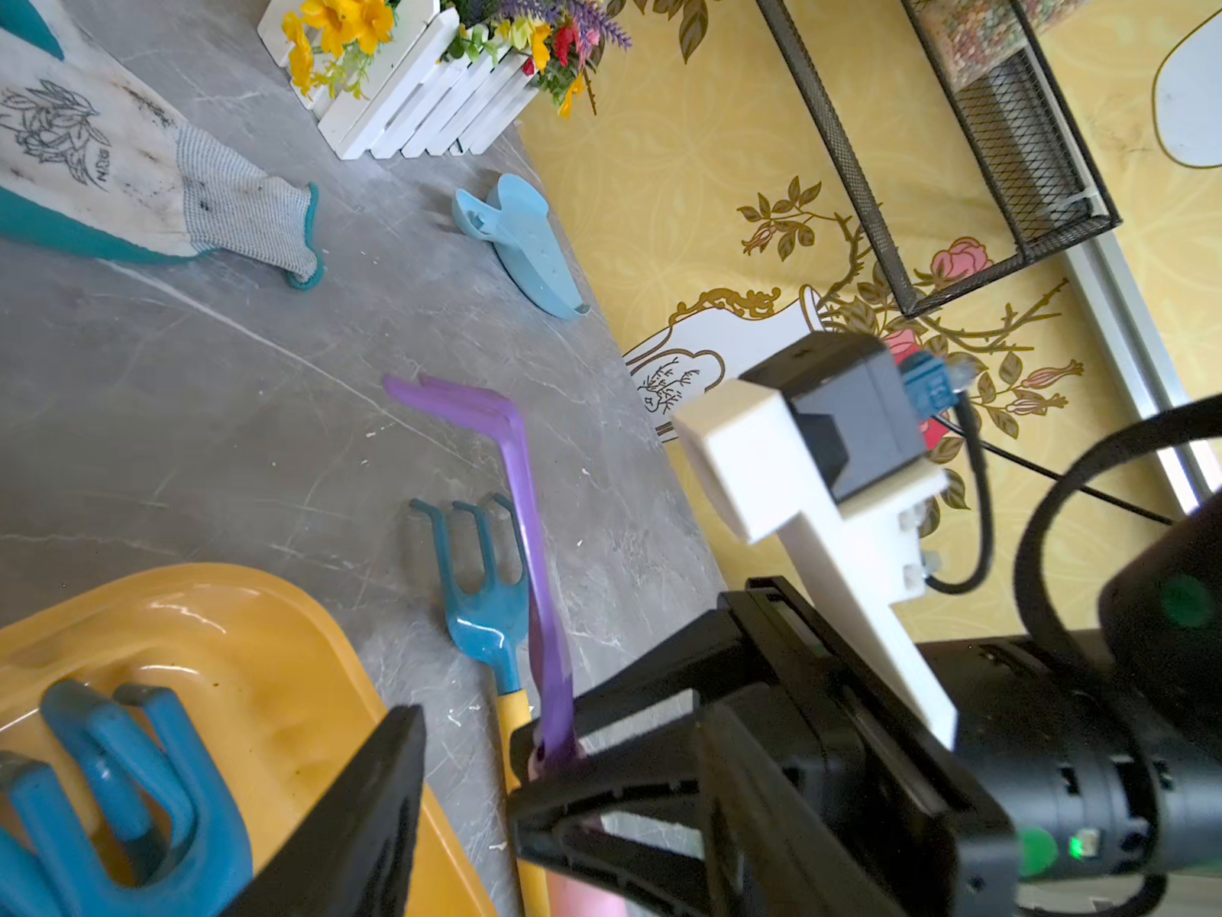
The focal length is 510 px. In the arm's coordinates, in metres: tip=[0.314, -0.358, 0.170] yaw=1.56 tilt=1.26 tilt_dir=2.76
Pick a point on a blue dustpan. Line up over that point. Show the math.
Blue dustpan: pixel (509, 221)
Spot straight below the gripper: (238, 780)
Gap right in the image ~ 0.093 m
Gap up in the image ~ 0.404 m
Image right, in the arm's axes = (cos(yaw), sin(yaw)) = (cos(1.56), sin(1.56)) = (0.011, 1.000)
Image up, in the arm's axes = (-sin(yaw), cos(yaw)) = (-1.000, 0.011)
Move = gap right * image right + gap up * image up = 0.093 * (0.011, 1.000) + 0.404 * (-1.000, 0.011) = (-0.403, 0.097) m
Target = tip + move = (0.314, -0.358) + (-0.403, 0.097) = (-0.089, -0.261) m
Length of the move = sqrt((-0.403)**2 + 0.097**2) = 0.415 m
Lined up before the move (within 0.02 m)? 0.415 >= 0.02, so no
